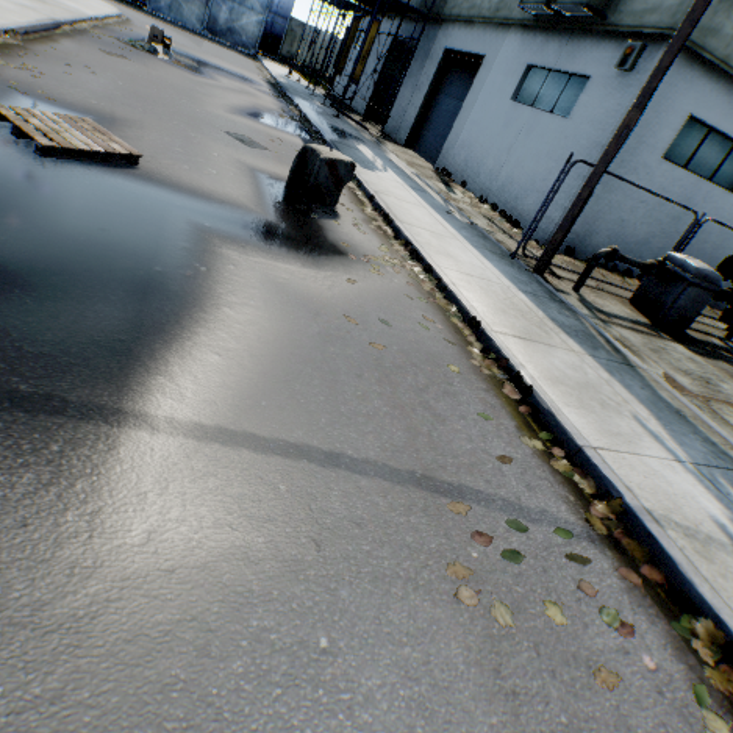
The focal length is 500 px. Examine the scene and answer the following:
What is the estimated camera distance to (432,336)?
5749 mm

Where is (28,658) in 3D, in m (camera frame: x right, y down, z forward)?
(-1.24, 1.05, 1.91)

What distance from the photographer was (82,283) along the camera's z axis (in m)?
3.85

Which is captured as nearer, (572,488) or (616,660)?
(616,660)

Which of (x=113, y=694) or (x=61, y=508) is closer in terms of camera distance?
(x=113, y=694)

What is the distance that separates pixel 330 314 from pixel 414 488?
2.23m

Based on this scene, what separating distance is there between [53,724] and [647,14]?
13911mm

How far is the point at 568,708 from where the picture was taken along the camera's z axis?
2711 millimetres

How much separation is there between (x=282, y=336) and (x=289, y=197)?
452 cm

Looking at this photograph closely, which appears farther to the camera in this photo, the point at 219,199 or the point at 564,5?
the point at 564,5

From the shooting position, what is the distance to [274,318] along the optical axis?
4.64 metres

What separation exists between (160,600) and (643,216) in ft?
44.7

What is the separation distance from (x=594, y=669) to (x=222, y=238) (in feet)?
16.6

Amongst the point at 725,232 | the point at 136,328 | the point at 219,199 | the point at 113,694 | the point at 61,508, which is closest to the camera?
the point at 113,694

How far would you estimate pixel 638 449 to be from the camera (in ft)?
16.5

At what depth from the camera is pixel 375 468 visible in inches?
140

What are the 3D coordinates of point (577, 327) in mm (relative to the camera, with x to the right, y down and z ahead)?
(3192, -643, 7713)

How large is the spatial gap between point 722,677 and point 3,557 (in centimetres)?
397

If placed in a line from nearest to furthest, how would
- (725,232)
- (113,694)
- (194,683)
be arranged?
(113,694) → (194,683) → (725,232)

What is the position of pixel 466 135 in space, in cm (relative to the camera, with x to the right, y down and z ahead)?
(330, -774, 1597)

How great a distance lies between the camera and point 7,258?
3707 millimetres

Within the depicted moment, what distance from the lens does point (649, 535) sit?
13.0 feet

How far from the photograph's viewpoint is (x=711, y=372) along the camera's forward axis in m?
8.65
